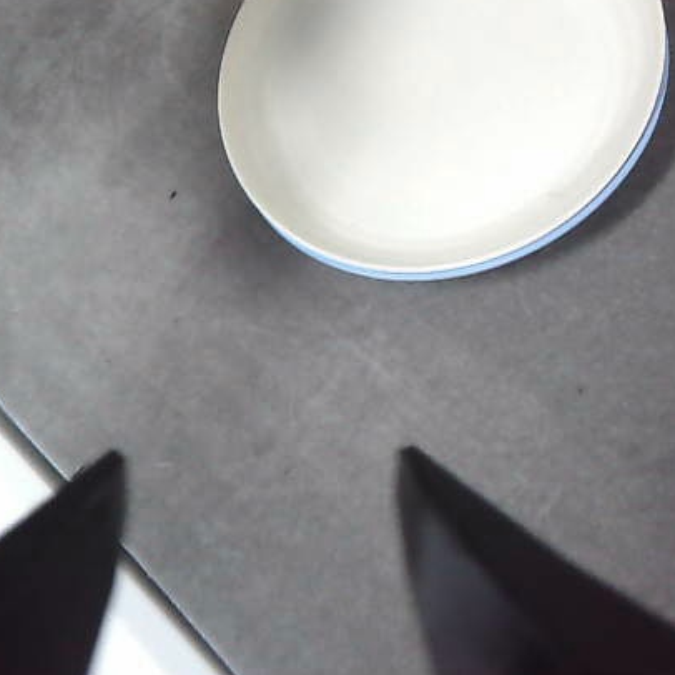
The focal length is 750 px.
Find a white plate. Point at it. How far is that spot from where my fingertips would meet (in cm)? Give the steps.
Where the fingertips would meet: at (263, 473), depth ≈ 12.3 cm
White plate: at (441, 80), depth ≈ 36.8 cm
Ahead = object depth - fingertip depth = 36.8 - 12.3 = 24.5 cm
Right of the fingertips ≈ 8.9 cm
Down from the fingertips ≈ -13.4 cm
Straight-line distance = √(ahead² + right² + down²) = √(24.5² + 8.9² + (-13.4)²) = 29.3 cm
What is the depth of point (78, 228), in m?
0.431
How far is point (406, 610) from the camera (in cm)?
30.9
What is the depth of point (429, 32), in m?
0.378
